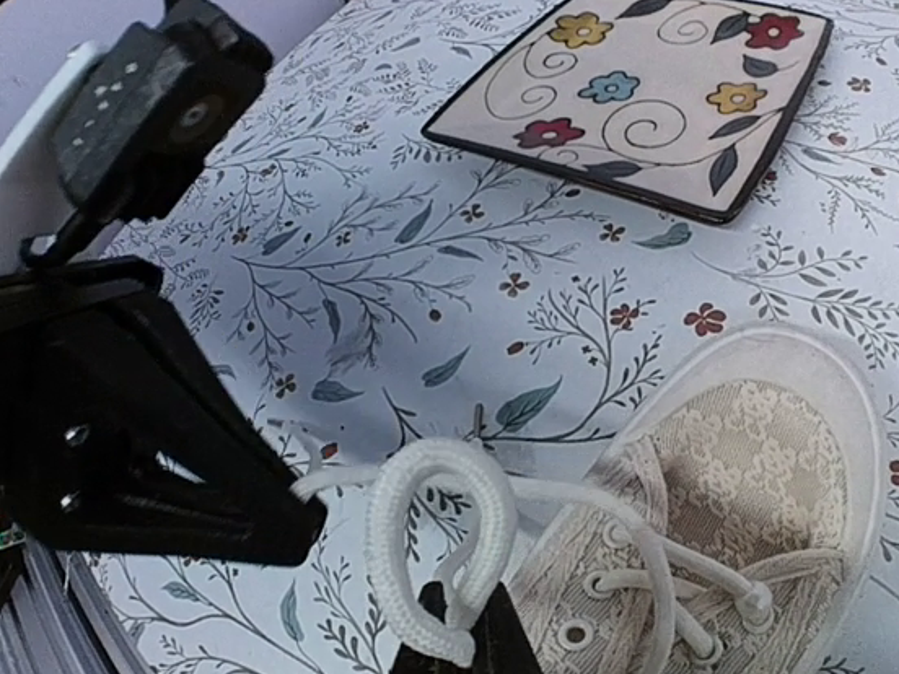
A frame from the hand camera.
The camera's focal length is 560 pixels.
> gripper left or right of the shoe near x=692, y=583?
left
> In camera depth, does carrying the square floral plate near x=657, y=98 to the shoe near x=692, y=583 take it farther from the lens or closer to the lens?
closer
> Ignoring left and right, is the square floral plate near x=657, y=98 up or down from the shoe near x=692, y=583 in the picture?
up
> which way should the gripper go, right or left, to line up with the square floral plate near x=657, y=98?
right
